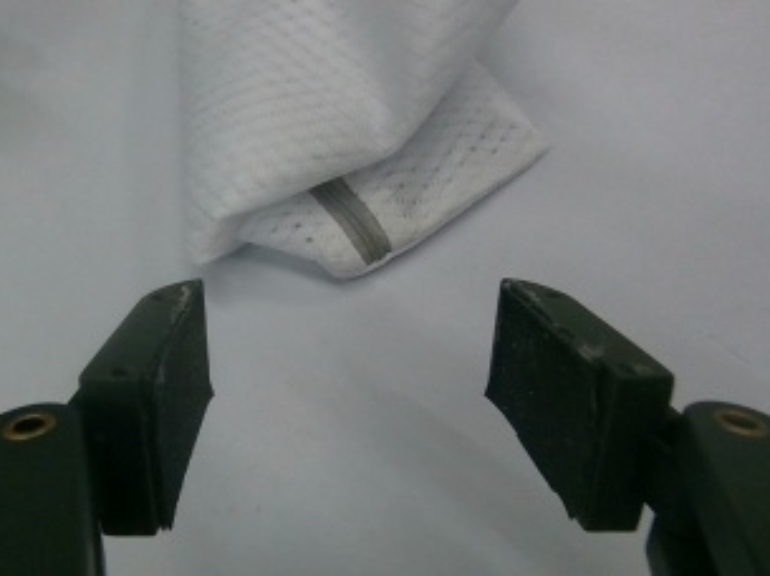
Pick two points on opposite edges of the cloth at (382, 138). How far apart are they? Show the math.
Physical span ≈ 12.2 cm
Edges: (188, 138), (541, 138)
Apparent span = 541 − 188 = 353 px
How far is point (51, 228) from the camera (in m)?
0.220
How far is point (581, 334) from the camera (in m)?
0.080
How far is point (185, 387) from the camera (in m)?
0.084
